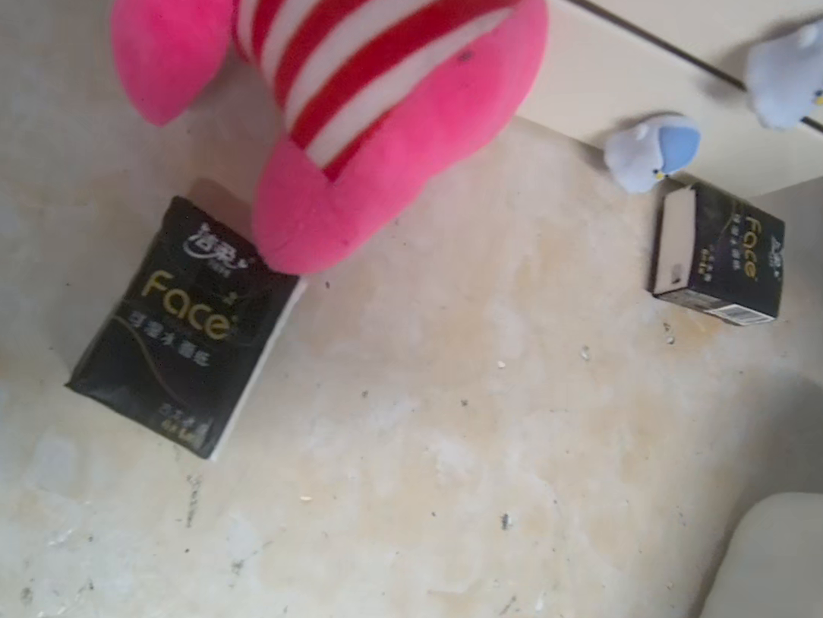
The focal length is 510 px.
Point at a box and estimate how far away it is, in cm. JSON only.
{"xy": [721, 242], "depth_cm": 22.9}
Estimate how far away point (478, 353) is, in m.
0.213
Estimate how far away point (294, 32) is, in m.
0.114
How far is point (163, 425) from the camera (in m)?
0.150
